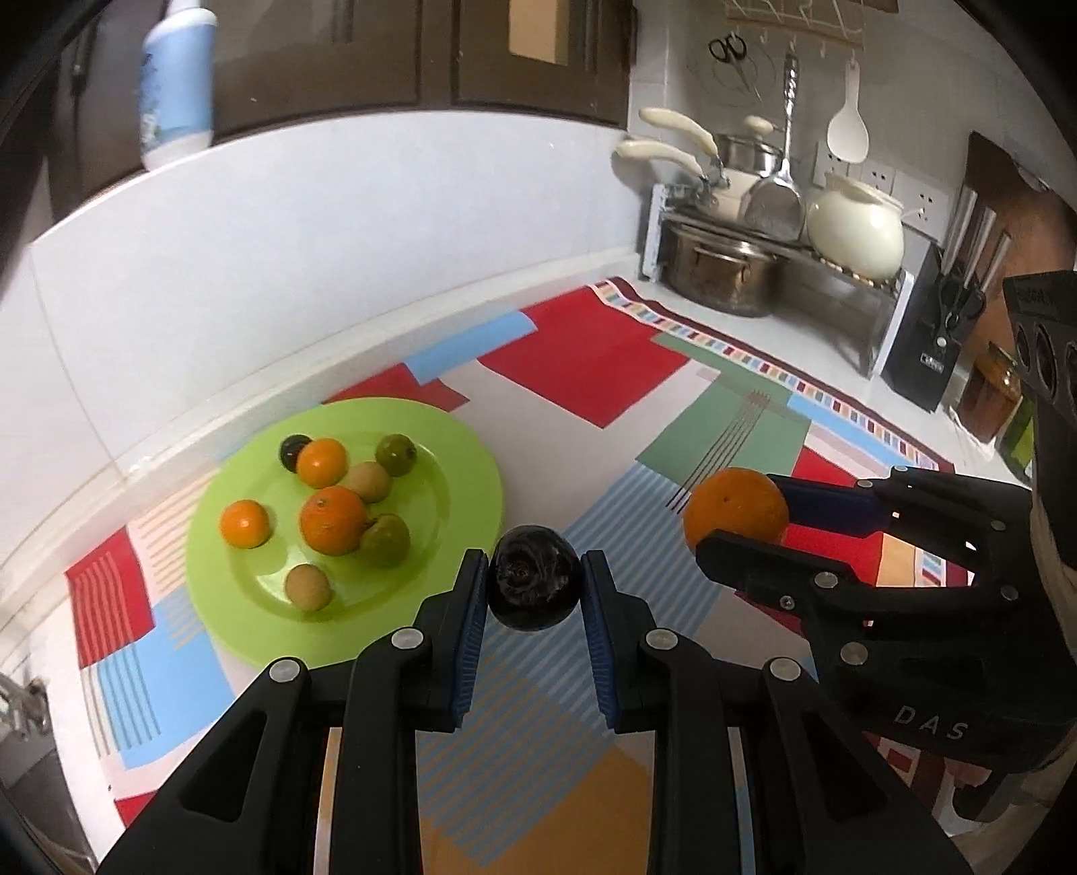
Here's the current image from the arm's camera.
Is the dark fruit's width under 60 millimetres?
yes
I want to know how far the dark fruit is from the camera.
107 millimetres
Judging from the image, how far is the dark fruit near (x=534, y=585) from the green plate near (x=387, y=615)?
118 millimetres
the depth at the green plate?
188 millimetres
